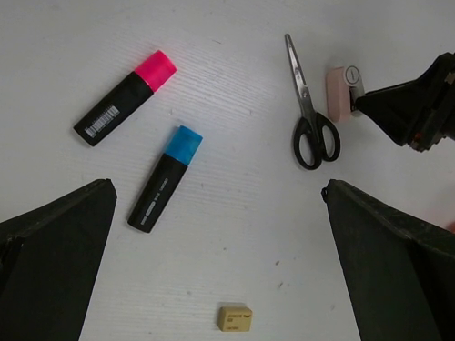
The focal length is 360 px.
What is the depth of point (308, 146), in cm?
41.8
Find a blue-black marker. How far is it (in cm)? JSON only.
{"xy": [167, 175], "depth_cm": 33.1}
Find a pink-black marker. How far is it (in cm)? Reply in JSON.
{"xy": [143, 83], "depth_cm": 31.8}
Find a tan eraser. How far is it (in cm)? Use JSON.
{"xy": [234, 319], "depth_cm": 37.0}
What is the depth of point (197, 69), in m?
0.356
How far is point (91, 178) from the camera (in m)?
0.316
